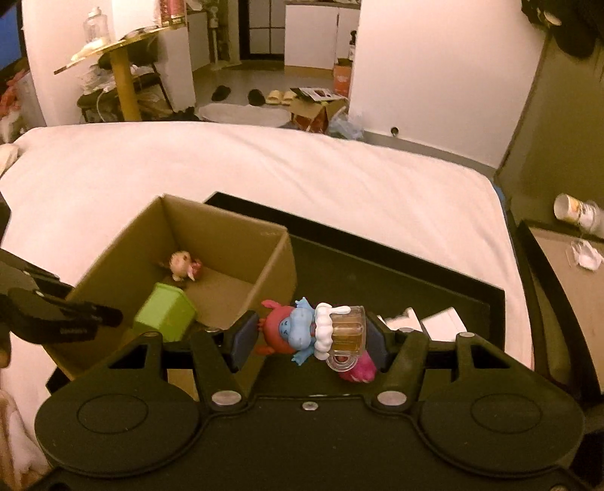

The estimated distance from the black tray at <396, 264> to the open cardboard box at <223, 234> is 21 centimetres.
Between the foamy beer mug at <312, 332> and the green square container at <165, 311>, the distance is 17 centimetres.
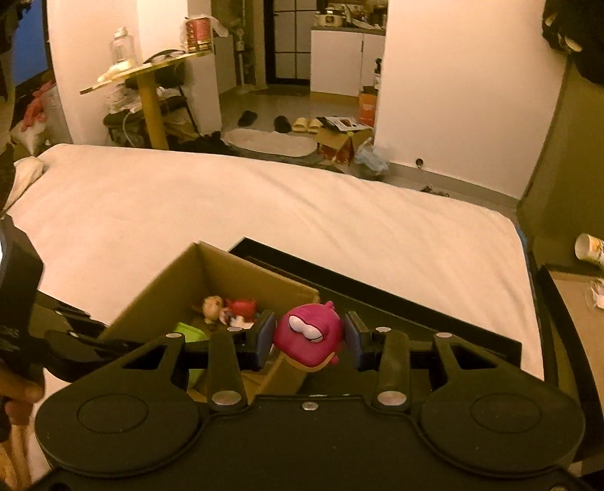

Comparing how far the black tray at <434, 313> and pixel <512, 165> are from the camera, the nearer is the black tray at <434, 313>.
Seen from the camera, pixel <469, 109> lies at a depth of 110 centimetres.
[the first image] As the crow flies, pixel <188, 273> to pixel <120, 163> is 41 centimetres.
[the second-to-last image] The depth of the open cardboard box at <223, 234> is 28 centimetres.
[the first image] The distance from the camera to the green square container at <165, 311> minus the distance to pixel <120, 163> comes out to -27 centimetres.
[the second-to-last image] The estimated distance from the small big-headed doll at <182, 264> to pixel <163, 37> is 171 centimetres.
